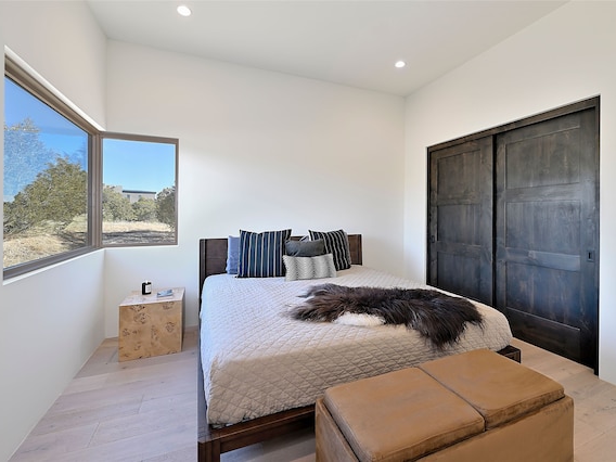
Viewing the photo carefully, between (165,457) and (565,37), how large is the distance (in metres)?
4.02

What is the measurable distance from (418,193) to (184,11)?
3.25 metres

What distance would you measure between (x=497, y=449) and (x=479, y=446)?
95 millimetres

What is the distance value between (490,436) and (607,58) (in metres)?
2.75

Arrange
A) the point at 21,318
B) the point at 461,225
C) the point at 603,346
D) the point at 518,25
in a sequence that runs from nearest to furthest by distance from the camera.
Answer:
the point at 21,318 → the point at 603,346 → the point at 518,25 → the point at 461,225

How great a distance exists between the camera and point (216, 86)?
323 centimetres

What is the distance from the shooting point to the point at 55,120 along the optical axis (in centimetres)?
217

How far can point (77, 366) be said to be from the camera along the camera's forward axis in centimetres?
227

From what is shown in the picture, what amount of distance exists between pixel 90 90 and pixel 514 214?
4.03 metres

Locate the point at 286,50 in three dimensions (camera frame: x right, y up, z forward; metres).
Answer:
(-0.22, 1.86, 3.01)

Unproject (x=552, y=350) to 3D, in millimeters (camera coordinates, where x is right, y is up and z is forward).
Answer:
(2178, -1068, 2532)

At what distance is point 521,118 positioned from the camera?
2716mm

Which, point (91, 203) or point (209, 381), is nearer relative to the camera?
point (209, 381)

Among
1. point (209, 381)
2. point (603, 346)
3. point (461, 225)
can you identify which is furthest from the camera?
point (461, 225)

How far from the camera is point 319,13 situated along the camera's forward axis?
2458 millimetres

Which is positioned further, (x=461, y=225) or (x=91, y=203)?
(x=461, y=225)

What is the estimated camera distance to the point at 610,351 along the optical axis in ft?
6.85

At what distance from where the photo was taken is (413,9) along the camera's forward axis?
7.87ft

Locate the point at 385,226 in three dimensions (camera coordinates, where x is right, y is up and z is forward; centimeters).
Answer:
(110, 7, 407)

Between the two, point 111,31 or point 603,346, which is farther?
point 111,31

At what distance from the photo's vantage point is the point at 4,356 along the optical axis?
4.77ft

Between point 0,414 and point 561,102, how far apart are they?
419 cm

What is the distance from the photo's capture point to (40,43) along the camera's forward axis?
177cm
